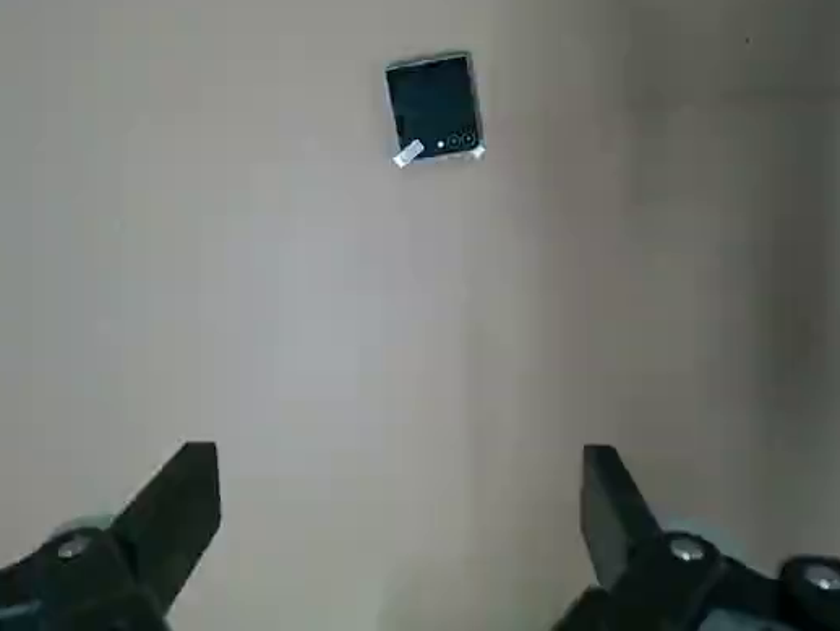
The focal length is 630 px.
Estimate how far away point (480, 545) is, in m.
0.63
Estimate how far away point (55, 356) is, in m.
0.60
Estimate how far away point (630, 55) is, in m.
0.55
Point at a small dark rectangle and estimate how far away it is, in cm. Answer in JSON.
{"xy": [428, 88], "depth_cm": 55.1}
